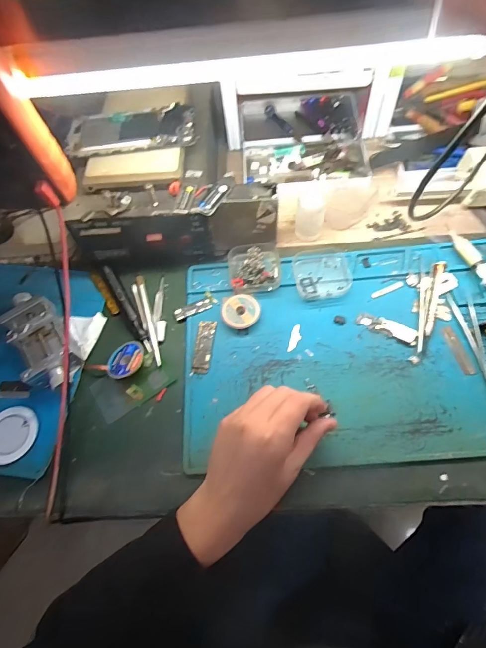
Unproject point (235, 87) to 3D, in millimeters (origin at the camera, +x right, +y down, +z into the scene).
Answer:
(-10, -316, 488)

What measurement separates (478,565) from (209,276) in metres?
0.59

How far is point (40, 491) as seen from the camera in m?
0.35

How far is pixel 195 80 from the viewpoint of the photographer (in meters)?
0.46

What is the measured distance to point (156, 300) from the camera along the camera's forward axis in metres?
0.46

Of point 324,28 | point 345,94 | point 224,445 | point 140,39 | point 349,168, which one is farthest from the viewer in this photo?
point 345,94

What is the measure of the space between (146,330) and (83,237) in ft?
0.44

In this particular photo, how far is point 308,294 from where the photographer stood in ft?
1.42

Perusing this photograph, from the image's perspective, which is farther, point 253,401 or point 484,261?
point 484,261

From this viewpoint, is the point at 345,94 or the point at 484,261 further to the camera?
the point at 345,94

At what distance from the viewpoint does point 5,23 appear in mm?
254

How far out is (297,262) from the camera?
45.0 centimetres

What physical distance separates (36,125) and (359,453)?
0.40 meters

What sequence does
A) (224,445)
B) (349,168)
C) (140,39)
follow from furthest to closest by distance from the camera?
(349,168) > (140,39) > (224,445)

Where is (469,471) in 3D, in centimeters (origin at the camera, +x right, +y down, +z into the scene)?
(21.1, 13.7, 34.1)

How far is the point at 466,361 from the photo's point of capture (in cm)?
38.4

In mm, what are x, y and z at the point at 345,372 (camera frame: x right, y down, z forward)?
(110, 52, 392)

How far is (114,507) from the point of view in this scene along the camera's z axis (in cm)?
35.2

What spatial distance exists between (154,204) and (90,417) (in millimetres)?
243

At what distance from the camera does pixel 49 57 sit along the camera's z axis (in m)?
0.28

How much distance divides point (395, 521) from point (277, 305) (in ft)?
1.52

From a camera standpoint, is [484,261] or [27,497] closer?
[27,497]

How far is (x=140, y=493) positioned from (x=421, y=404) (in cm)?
29.2
